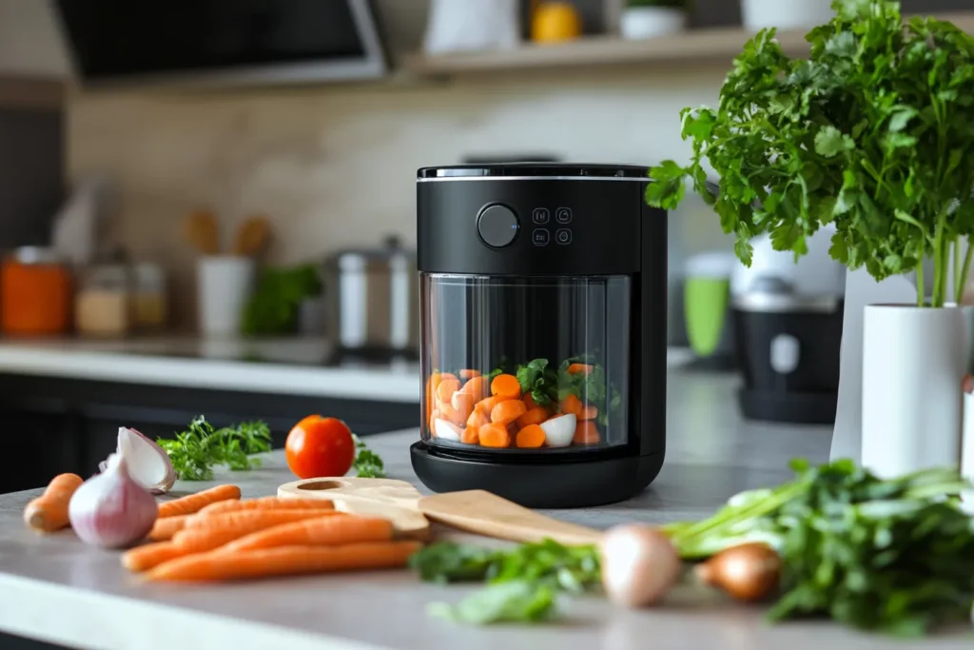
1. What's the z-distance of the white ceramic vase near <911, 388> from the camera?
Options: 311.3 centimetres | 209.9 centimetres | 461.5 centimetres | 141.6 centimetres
141.6 centimetres
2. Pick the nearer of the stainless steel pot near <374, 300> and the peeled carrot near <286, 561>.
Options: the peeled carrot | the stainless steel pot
the peeled carrot
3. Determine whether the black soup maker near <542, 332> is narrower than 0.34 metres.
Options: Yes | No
Yes
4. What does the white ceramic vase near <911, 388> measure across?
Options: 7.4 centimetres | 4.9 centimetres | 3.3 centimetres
7.4 centimetres
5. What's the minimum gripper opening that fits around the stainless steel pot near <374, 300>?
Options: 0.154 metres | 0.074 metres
0.154 metres
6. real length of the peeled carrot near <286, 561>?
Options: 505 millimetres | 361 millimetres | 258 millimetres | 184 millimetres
184 millimetres
